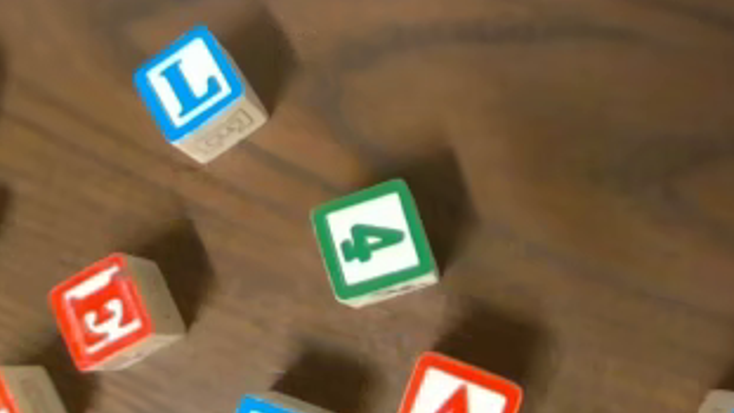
What is the true 3D distance from the surface at 558,237 to the surface at 416,239? Tell me briefly.
Close to 5.2 cm.
Has the surface at 274,211 got more than 20 cm of space between it and the camera? Yes or no?
Yes.
Looking at this photo, what's the depth of the surface at 558,237? Tell me briefly.
25.5 cm or so.
Please report the distance between the lens and the surface at 669,189. Tell me briefly.
Close to 25.3 cm.
Please compute the straight-line distance between the surface at 71,121 and the surface at 669,189. Tell me briefly.
~21.0 cm
